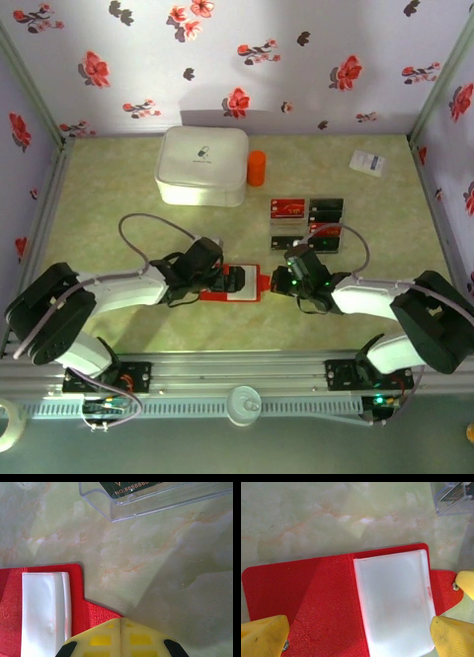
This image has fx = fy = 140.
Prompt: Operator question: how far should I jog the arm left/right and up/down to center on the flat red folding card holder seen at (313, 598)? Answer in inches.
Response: left 1.3 in, then up 0.0 in

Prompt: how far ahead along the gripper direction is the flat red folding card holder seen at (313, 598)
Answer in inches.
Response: 0.5 in

